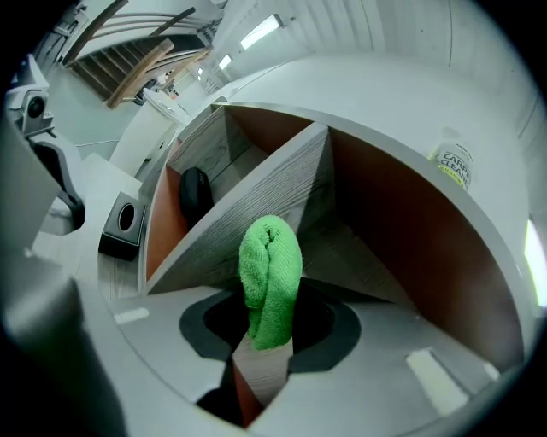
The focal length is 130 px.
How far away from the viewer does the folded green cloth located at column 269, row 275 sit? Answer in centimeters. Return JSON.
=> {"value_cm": 7.4}
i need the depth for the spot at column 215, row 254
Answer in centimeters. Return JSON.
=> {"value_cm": 9.2}
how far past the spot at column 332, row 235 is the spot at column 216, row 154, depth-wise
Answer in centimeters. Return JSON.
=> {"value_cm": 15.4}
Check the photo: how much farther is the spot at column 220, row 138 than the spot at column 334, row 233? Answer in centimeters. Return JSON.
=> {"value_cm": 12.9}
